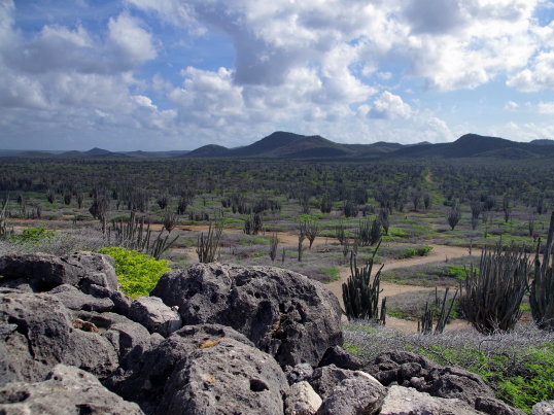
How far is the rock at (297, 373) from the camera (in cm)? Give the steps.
Endpoints: (286, 376), (313, 368)
Physical size ≈ 24.4 cm
Size in the image = √((313 − 286)² + (376 − 368)²) = 28 px
Focal length ≈ 480 px
Depth = focal length × physical size / size in the image = 480 × 24.4 / 28 = 418.3 cm
